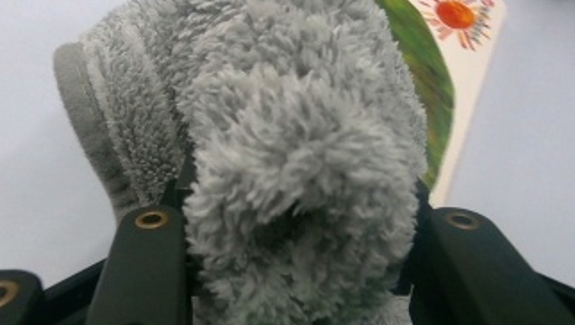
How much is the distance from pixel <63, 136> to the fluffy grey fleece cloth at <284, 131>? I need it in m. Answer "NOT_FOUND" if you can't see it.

0.149 m.

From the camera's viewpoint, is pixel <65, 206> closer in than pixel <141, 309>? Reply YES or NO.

NO.

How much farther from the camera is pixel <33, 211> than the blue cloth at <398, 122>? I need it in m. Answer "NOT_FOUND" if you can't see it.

NOT_FOUND

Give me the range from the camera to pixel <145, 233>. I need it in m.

0.069 m.

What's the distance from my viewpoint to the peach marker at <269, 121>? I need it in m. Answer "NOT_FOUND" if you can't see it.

NOT_FOUND

